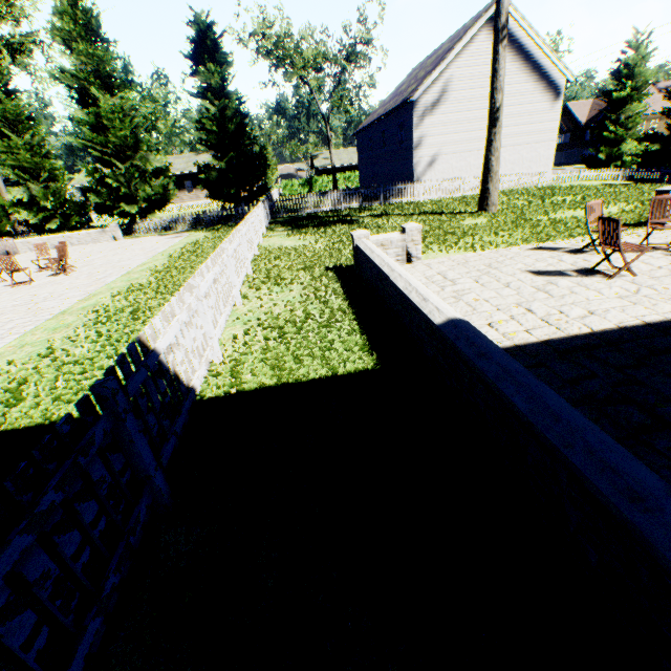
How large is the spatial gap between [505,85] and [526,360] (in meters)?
25.2

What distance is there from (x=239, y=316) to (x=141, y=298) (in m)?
3.89

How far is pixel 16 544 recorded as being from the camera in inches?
62.7

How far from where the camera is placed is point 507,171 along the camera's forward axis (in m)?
23.8

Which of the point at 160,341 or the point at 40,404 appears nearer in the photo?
the point at 160,341

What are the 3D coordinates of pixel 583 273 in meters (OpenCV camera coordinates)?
(5.13, -1.29, 6.94)

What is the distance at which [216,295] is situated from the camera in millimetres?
6031

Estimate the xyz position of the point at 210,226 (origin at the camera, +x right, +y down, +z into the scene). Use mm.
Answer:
(-8437, -7308, 22594)

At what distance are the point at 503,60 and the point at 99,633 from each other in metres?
18.1

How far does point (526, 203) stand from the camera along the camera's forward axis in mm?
16281

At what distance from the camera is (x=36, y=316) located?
8672mm

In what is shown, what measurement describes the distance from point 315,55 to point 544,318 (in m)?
42.3

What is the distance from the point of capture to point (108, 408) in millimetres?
2457

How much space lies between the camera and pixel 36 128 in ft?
68.9

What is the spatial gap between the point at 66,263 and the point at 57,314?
6.43 meters

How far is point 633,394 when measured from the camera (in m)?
3.57

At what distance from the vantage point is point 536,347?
461 cm

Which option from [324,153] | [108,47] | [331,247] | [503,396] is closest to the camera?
[503,396]

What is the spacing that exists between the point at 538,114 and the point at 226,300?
26.3 metres

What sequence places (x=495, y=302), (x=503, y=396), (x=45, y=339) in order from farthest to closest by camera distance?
(x=45, y=339)
(x=495, y=302)
(x=503, y=396)

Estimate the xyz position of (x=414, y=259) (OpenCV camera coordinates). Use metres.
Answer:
(2.12, -2.03, 8.97)

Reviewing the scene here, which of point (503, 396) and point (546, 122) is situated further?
point (546, 122)

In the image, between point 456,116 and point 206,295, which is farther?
point 456,116
